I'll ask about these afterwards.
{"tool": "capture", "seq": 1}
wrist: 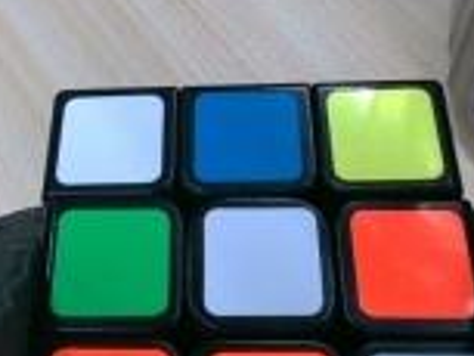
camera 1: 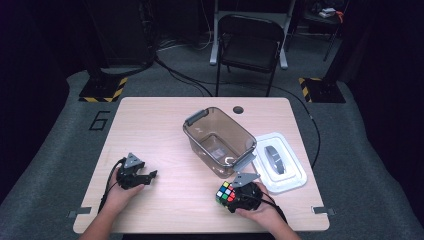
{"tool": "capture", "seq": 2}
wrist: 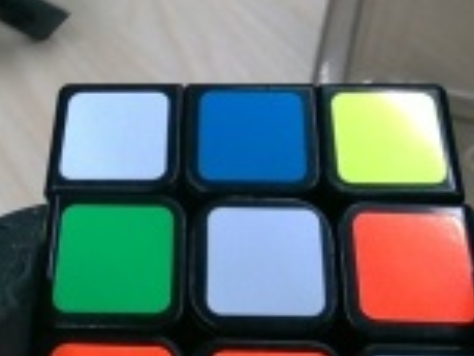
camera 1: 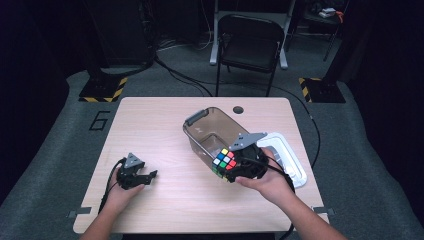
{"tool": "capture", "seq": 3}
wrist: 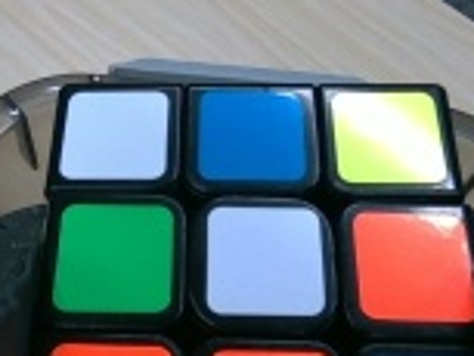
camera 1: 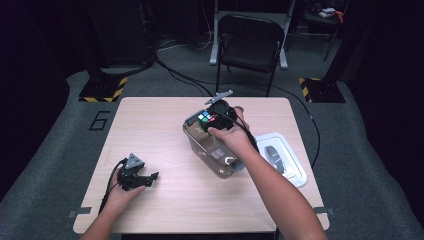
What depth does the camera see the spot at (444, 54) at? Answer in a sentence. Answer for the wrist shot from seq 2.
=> Judging by eye, the spot at (444, 54) is 0.370 metres from the camera.
